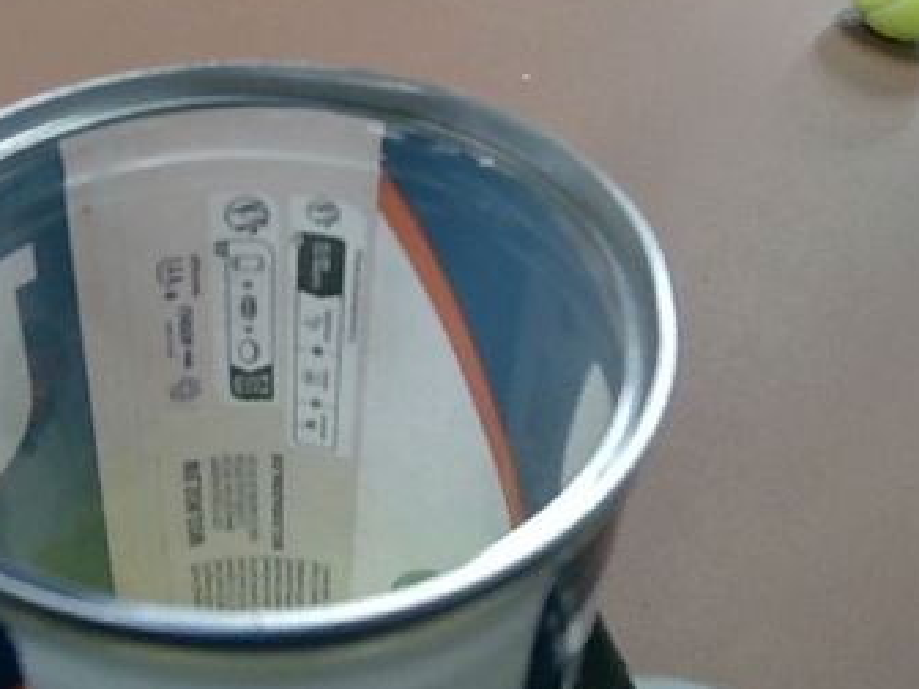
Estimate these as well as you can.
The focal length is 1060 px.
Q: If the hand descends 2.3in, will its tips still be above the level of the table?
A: Yep.
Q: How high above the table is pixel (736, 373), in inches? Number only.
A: 0.0
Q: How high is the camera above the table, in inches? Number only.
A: 10.7
